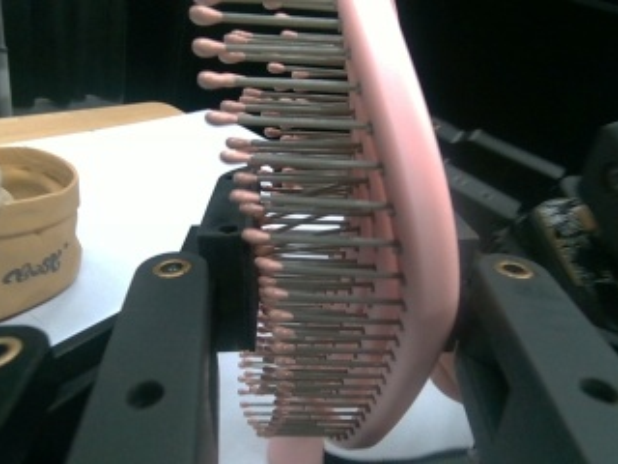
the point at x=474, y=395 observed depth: 3.1in
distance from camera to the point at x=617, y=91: 36.7in
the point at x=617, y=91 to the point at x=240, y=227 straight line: 44.7in
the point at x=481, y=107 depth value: 41.5in
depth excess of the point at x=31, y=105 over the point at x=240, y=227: 74.1in
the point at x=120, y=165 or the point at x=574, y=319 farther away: the point at x=120, y=165
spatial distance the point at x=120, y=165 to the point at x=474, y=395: 16.6in
